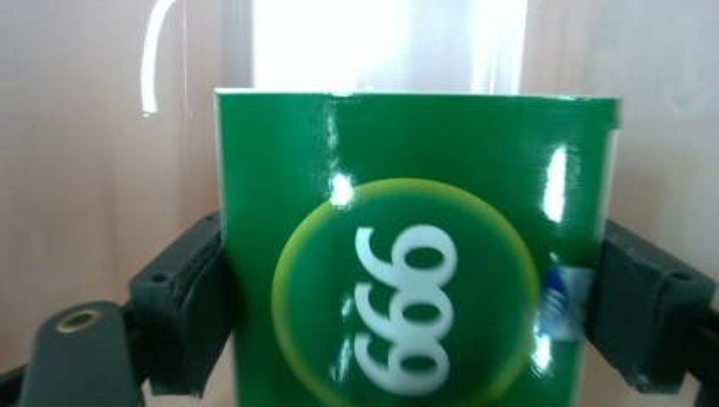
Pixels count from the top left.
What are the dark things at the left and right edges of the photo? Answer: They look like the black jaws of a gripper.
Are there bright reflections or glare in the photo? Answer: Yes, there are several bright, shiny highlights, including on the glossy surface in the middle.
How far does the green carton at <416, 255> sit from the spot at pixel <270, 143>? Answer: 0.035 m or so.
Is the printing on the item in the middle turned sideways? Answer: Yes, it's turned sideways.
